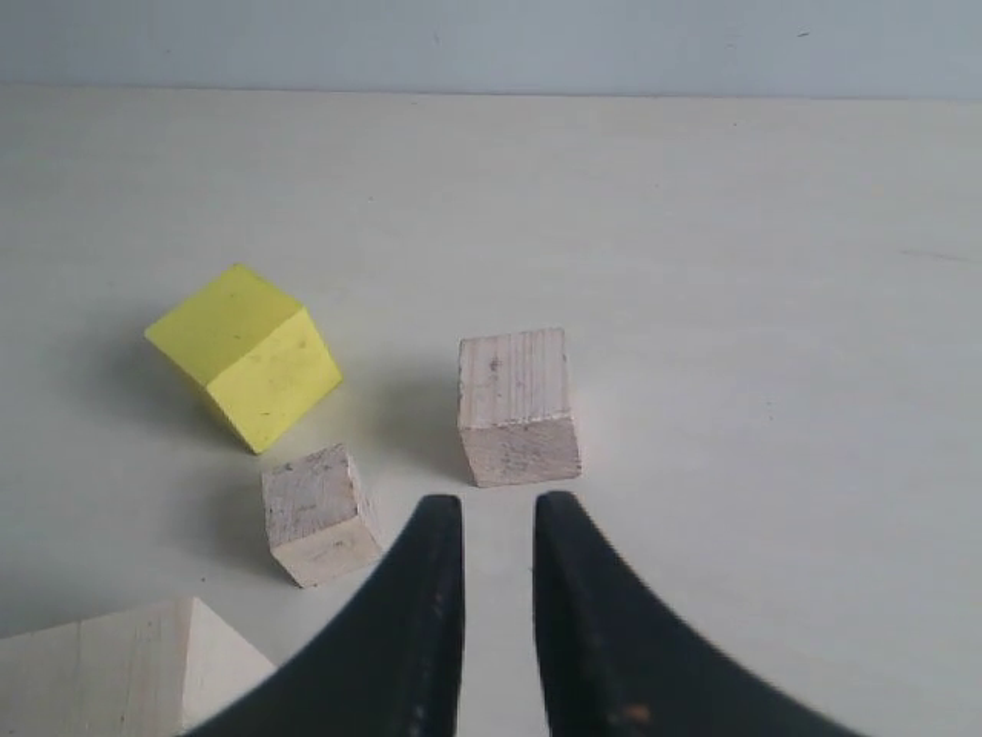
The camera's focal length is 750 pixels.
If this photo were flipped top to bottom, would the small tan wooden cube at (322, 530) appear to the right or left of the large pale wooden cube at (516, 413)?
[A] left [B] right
[A]
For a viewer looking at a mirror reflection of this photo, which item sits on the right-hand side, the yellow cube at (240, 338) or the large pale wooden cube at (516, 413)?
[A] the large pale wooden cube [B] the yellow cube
[B]
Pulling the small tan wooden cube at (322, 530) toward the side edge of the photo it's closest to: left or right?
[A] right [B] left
[B]
